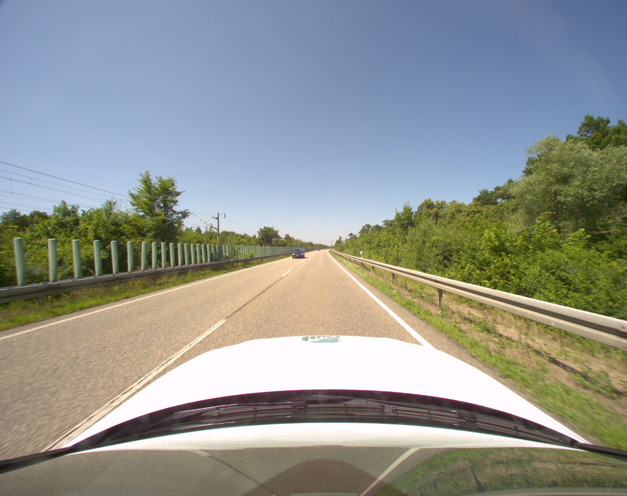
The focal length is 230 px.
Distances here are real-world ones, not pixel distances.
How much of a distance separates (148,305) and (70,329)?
1996 mm

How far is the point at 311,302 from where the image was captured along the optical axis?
6.63m

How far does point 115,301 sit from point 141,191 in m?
11.7

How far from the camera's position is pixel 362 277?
11.8 meters

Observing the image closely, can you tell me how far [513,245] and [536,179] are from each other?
29.8 feet

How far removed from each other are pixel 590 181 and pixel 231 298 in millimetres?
18017

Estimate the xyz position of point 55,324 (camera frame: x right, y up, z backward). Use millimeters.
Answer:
(-5648, -1646, -5055)

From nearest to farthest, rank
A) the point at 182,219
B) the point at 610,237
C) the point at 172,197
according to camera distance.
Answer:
the point at 610,237 < the point at 172,197 < the point at 182,219

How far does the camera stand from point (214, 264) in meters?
16.1

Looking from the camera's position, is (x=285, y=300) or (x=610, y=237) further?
(x=610, y=237)

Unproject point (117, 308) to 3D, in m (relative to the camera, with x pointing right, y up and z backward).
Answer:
(-5.41, -1.65, -6.34)

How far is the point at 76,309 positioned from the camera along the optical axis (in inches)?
243

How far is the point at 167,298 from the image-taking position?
7648 millimetres

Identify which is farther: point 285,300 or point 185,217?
point 185,217

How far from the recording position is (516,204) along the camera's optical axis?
52.5ft

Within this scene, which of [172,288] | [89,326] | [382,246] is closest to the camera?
[89,326]

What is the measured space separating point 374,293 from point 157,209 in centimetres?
1578

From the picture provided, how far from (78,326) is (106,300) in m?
2.66

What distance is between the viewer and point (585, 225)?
12.8 m

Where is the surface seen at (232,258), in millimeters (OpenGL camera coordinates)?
(-7313, -1004, -20025)

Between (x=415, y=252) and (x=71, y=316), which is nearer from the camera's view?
(x=71, y=316)

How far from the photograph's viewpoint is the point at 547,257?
236 inches

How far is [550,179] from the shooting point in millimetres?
13364
